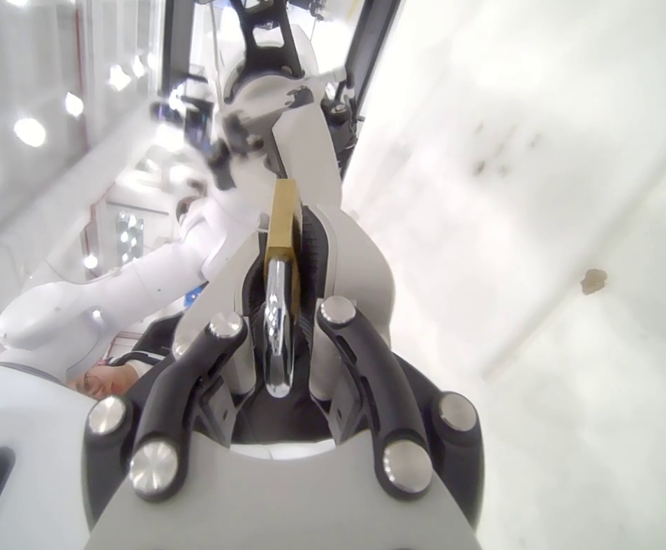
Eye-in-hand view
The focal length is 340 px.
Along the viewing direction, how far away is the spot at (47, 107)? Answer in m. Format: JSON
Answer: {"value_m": 3.47}
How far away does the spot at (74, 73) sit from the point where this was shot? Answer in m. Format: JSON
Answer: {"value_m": 3.65}
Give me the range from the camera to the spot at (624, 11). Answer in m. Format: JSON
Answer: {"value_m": 0.17}
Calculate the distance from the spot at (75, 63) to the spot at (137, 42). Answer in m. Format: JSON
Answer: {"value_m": 0.96}
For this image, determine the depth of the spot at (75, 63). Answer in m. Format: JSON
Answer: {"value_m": 3.61}
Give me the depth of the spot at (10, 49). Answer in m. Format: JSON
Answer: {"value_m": 2.81}
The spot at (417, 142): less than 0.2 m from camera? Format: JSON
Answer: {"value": false}
